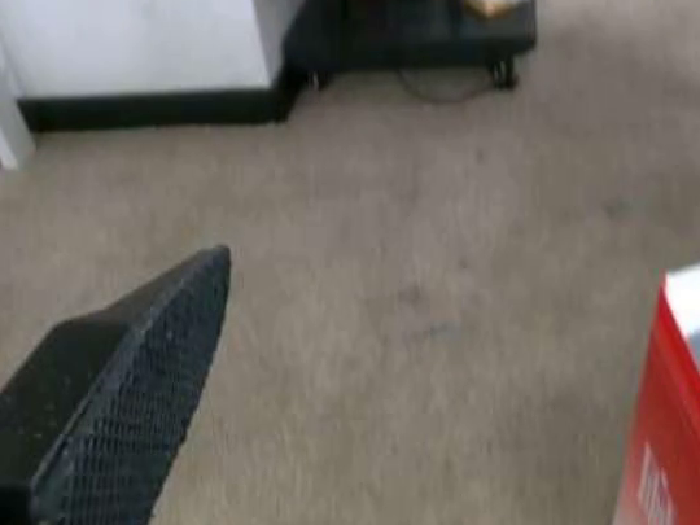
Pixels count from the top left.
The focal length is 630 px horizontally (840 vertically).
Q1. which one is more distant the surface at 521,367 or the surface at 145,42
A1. surface at 145,42

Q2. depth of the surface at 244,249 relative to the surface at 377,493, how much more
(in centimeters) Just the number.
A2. 26.3

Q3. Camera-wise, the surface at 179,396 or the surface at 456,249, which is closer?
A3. surface at 179,396

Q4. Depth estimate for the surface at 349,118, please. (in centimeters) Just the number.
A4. 101.5

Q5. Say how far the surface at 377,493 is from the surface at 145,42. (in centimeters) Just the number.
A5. 70.0

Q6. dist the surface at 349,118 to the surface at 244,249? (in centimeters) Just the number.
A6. 27.1

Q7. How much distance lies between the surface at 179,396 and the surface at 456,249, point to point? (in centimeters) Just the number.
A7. 69.3

